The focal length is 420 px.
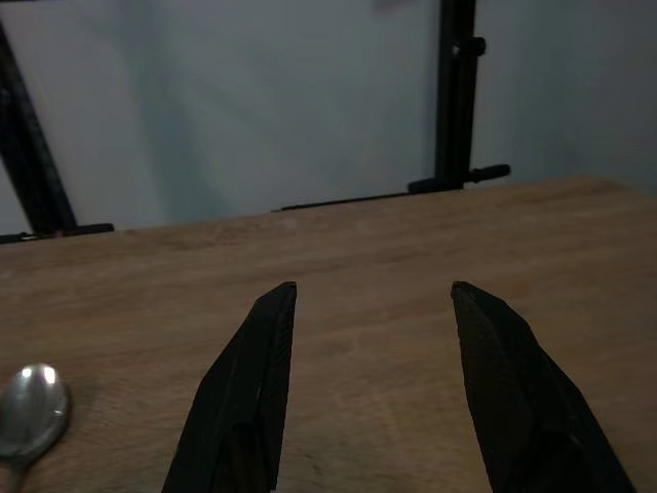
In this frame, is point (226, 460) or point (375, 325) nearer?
point (226, 460)

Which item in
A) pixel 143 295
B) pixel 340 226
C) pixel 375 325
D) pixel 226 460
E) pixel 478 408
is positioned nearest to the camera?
pixel 226 460

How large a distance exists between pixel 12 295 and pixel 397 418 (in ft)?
1.24

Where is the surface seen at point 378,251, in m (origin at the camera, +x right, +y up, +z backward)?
(0.050, -0.011, -0.424)

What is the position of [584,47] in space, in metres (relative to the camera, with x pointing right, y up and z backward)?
(0.490, 0.369, -0.793)

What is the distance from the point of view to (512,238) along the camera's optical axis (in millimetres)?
424

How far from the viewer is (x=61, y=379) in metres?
0.28

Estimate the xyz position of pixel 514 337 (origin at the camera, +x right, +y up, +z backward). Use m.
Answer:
(0.036, -0.019, -0.080)

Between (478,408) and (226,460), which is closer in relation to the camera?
(226,460)

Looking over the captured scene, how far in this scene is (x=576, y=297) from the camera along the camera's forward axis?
323mm

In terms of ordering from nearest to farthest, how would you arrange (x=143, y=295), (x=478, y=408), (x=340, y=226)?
(x=478, y=408), (x=143, y=295), (x=340, y=226)

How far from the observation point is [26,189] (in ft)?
2.36

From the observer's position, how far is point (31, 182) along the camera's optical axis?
0.71 m

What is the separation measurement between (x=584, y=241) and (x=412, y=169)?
46.2cm

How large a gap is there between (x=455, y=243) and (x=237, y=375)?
0.38m

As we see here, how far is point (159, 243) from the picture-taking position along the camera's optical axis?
47.4 centimetres

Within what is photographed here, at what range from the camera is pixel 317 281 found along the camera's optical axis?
1.245 feet

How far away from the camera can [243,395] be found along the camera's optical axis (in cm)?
6.9

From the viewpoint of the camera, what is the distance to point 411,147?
814 mm

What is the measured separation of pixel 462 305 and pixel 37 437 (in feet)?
0.88

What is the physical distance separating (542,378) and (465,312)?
0.087 feet

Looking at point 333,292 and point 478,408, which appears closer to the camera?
point 478,408

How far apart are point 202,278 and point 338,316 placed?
149 mm
